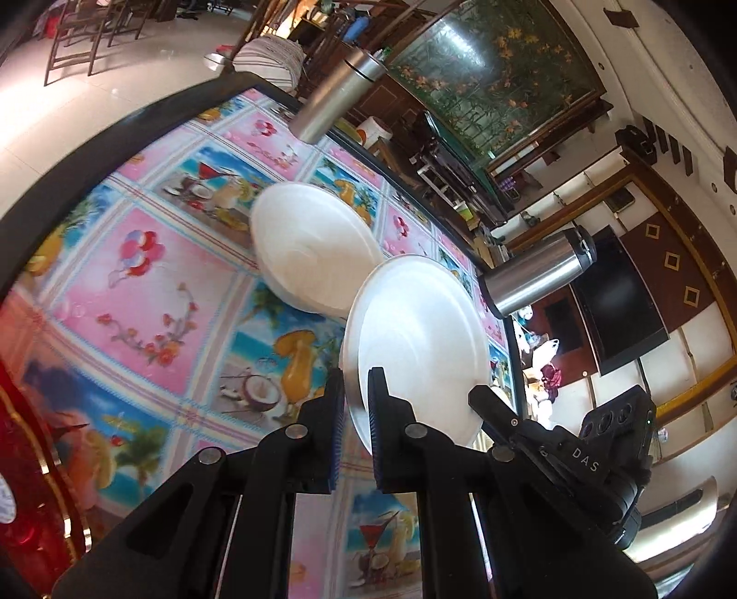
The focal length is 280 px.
Question: is the camera less than 60 centimetres away from the spot at pixel x=266, y=78
Reply YES or NO.
Answer: NO

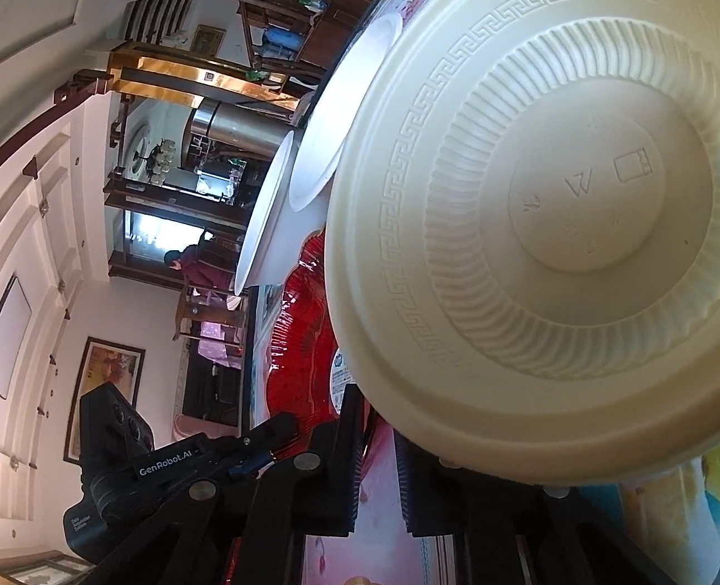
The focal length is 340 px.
Question: is the camera less than 50 centimetres away from the spot at pixel x=252, y=398
Reply YES or NO.
Answer: YES

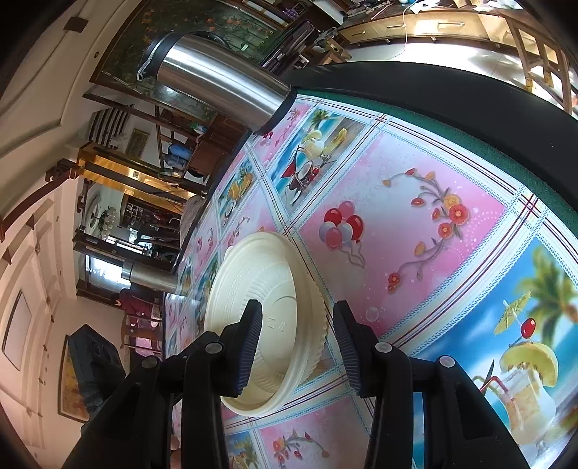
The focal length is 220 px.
Question: is the camera less than 30 centimetres away from the spot at pixel x=354, y=184
Reply YES or NO.
Answer: YES

